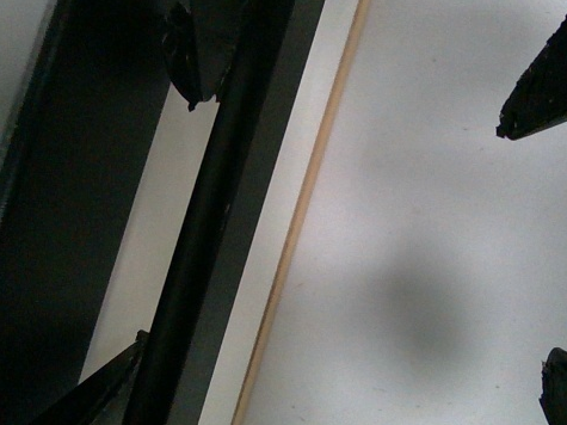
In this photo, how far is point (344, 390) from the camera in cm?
22.0

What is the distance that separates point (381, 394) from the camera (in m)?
0.214

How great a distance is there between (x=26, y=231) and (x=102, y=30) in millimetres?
41

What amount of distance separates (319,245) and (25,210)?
6.44 inches

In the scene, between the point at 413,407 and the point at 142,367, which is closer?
the point at 142,367

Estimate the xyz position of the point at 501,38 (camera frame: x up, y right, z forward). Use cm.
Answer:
(8.2, 10.3, 22.6)

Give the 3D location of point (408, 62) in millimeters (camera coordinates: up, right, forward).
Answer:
(74, 62, 238)

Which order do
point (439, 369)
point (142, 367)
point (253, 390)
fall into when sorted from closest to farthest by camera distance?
1. point (142, 367)
2. point (439, 369)
3. point (253, 390)

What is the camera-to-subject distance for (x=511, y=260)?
206mm

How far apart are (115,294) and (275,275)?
11.7cm

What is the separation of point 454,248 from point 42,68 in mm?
181

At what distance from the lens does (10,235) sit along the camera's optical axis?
3.34 inches

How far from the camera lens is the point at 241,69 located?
0.082 meters

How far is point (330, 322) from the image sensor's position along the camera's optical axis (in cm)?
22.8

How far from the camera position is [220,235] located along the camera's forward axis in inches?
3.10

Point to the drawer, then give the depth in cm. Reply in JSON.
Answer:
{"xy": [140, 250], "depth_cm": 12.8}

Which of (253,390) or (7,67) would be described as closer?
(7,67)

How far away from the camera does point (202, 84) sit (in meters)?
0.090
